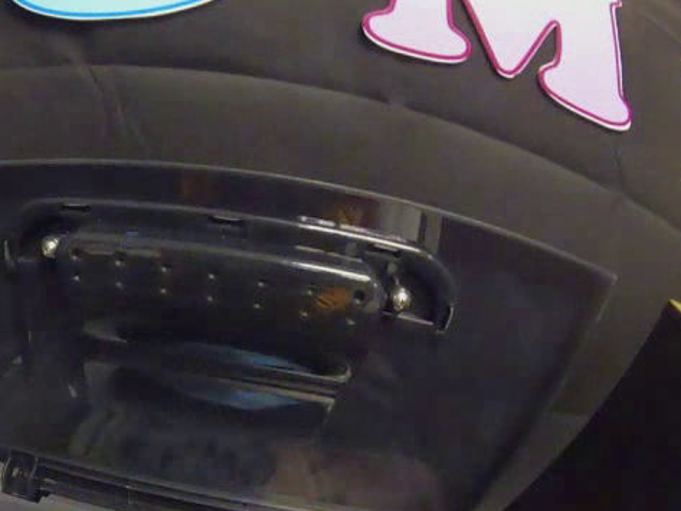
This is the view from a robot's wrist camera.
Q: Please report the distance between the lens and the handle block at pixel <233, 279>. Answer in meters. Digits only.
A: 0.192
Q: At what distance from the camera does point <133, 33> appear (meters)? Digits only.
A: 0.420
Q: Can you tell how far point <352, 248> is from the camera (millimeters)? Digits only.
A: 194
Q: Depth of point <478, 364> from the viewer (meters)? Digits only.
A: 0.222
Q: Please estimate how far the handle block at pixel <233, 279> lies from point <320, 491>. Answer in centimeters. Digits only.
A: 15.7
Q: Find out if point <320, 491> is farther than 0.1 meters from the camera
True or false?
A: true
